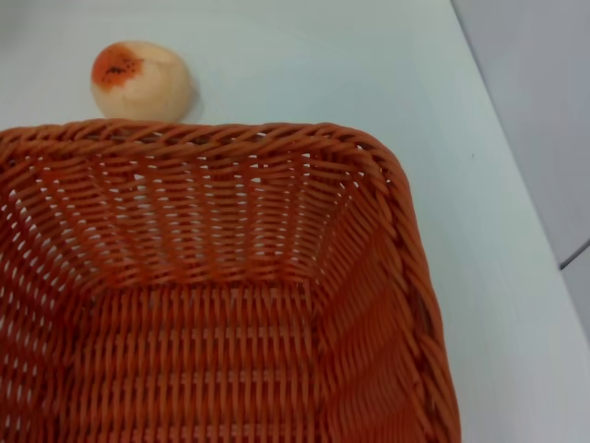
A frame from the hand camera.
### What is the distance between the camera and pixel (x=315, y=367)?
About 31.8 cm.

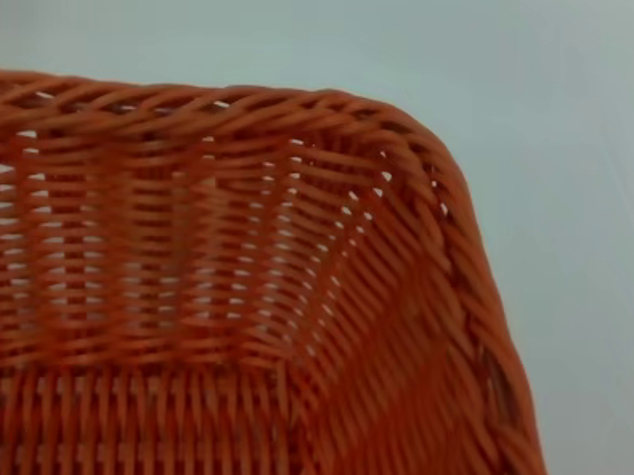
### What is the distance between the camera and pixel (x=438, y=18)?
About 47.0 cm.

